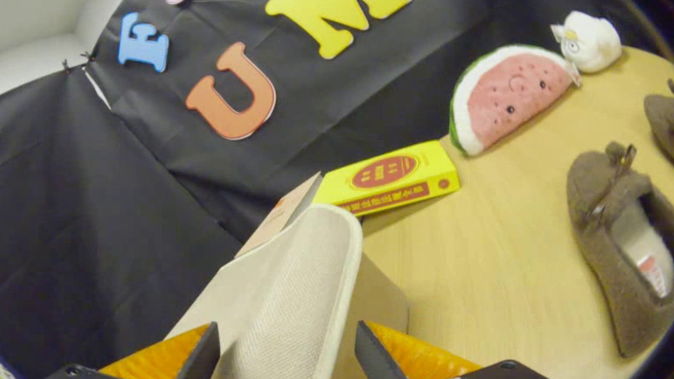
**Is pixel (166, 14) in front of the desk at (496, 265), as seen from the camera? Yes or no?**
no

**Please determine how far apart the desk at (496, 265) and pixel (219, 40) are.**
Straight line: 0.999 m.

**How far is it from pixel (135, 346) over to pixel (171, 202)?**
It's about 0.656 m.

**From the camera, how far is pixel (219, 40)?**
Pixel (219, 40) sits about 0.753 m away.

